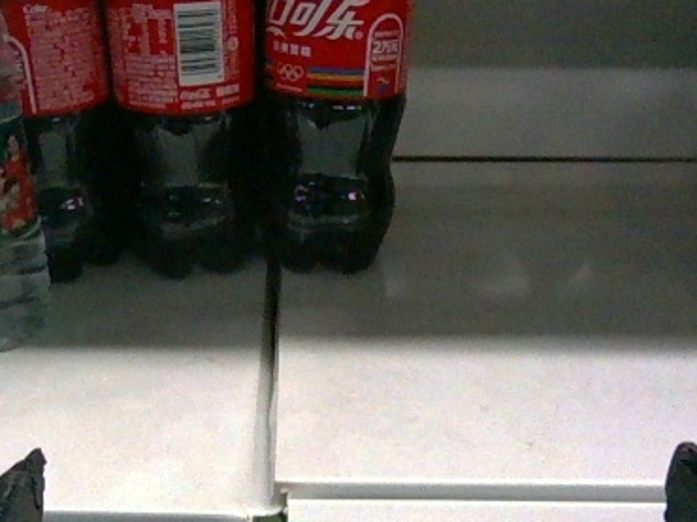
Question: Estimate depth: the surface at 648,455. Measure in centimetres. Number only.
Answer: 30.8

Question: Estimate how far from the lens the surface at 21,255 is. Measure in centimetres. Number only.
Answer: 36.2

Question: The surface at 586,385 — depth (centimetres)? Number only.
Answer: 35.2

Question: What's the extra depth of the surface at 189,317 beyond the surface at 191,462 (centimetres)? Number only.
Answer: 9.3

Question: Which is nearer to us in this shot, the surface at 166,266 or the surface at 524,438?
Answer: surface at 524,438

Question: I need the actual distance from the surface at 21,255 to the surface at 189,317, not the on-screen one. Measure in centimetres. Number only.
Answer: 9.0

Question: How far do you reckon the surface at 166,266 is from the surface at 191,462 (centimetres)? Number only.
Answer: 15.6

